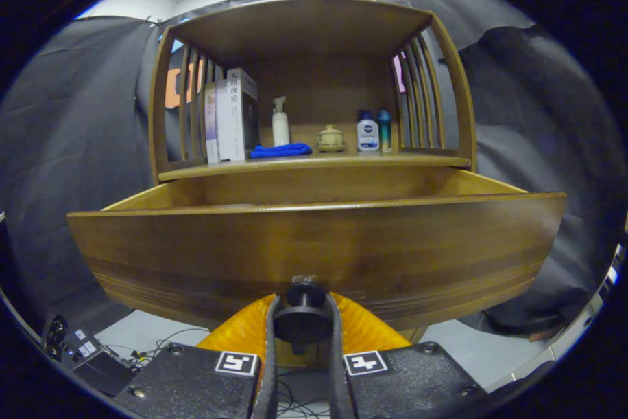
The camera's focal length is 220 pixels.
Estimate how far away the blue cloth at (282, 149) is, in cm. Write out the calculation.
Physical span: about 13.6 cm
Edge pixels: (251, 152), (310, 148)
Apparent span = sqrt((310 - 251)^2 + (152 - 148)^2) = 59 px
Depth = focal length * physical span / apparent span = 220 * 13.6 / 59 = 50.7 cm
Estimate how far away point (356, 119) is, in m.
0.577
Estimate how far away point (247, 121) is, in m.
0.481
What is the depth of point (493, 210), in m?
0.133
